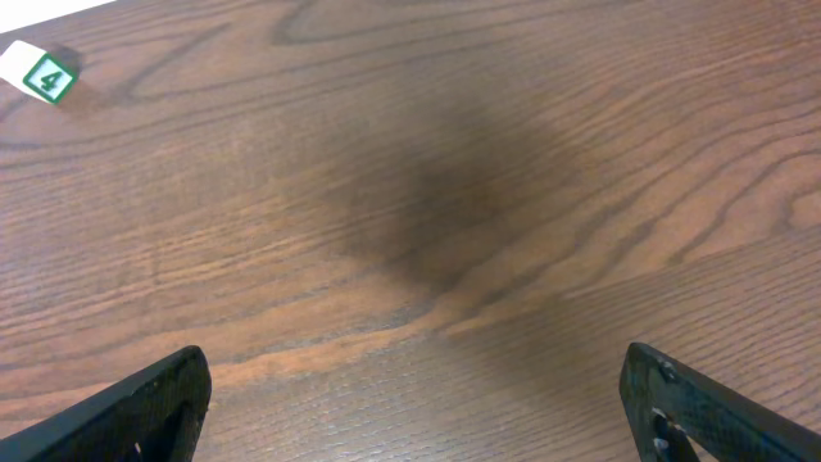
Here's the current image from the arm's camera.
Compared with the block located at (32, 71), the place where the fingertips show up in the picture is lower.
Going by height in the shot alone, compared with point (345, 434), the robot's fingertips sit higher.
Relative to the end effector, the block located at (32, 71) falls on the left.
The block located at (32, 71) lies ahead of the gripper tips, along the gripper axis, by 25.1 cm.
